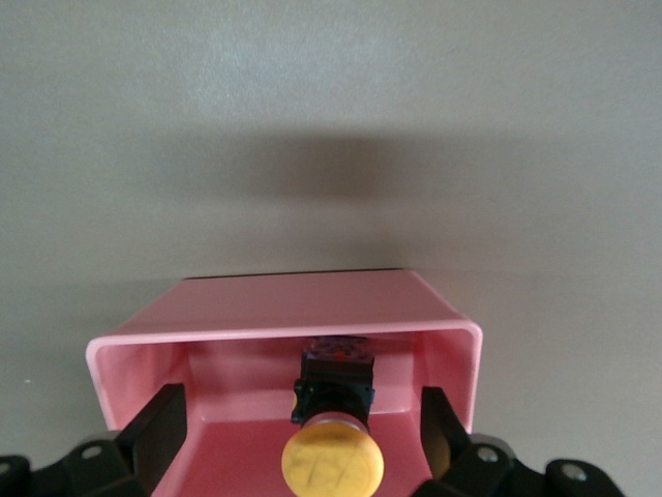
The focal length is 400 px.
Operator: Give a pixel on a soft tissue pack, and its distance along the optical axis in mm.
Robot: This photo doesn't show any soft tissue pack.
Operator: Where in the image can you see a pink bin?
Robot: (309, 307)
